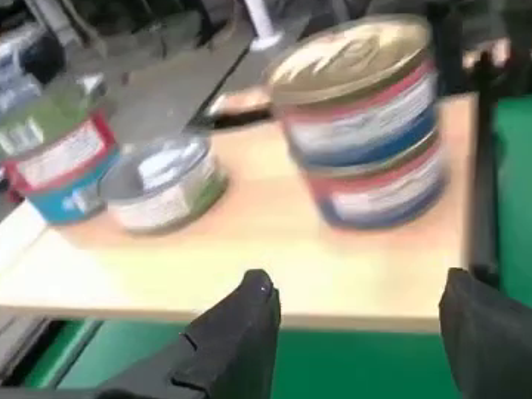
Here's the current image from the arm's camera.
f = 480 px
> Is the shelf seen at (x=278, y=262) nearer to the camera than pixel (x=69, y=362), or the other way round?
The shelf seen at (x=278, y=262).
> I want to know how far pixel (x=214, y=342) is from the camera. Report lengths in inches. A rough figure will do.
Around 3 inches.
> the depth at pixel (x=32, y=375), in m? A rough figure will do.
Around 0.51 metres.
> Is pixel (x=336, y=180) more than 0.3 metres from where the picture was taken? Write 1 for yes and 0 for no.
0
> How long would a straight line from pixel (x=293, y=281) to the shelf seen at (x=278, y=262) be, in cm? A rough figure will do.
Around 2 centimetres.
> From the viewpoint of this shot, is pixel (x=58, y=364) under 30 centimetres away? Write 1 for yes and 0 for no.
0
